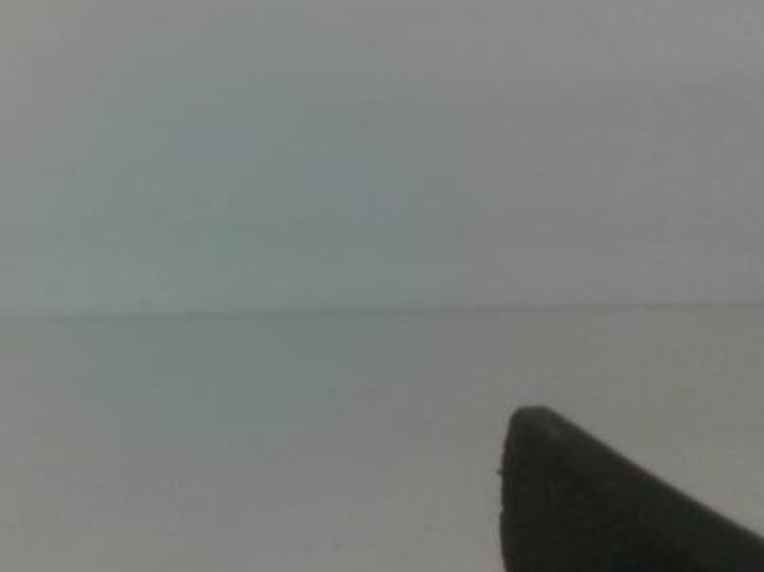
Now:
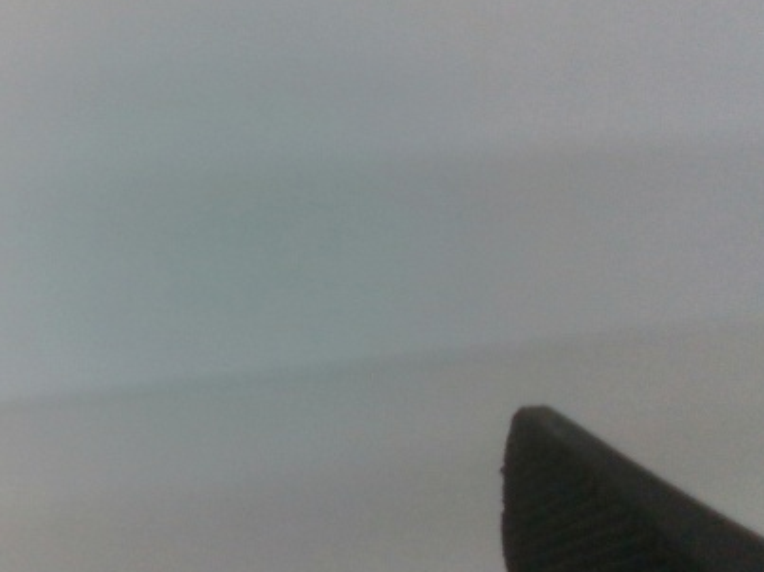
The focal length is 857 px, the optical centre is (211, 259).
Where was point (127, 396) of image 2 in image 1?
[430, 314]
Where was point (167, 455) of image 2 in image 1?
[475, 359]
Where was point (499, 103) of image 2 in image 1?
out of view
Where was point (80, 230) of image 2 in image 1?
[393, 130]
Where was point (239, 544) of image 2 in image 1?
hidden
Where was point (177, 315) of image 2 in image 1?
[485, 228]
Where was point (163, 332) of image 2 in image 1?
[470, 245]
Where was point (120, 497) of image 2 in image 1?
[429, 382]
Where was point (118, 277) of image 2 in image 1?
[427, 182]
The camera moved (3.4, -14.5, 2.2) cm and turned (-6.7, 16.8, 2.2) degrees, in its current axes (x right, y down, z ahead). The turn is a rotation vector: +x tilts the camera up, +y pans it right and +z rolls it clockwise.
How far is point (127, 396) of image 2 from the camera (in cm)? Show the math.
Match in image 1: (430, 314)
Lens distortion: small
Without the rotation = (430, 314) rotated by (6.7, -16.8, -2.2) degrees = (174, 209)
Parallax in y = 209 - 396 = -187 px
Pixels from centre = 209 - 259 = -50 px
Depth = (focal length * move down - pixels from centre * move ahead) / parallax = (857 * (-14.5) - (-50) * 2.2) / (-187) = (-12426.5 - (-110)) / (-187) = -12316.5 / (-187) = 65.9 cm
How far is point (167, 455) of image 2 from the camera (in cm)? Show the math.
Match in image 1: (475, 359)
Lens distortion: small
Without the rotation = (475, 359) rotated by (6.7, -16.8, -2.2) degrees = (216, 250)
Parallax in y = 250 - 455 = -205 px
Pixels from centre = 250 - 259 = -9 px
Depth = (focal length * move down - pixels from centre * move ahead) / parallax = (857 * (-14.5) - (-9) * 2.2) / (-205) = (-12426.5 - (-19.8)) / (-205) = -12406.7 / (-205) = 60.5 cm
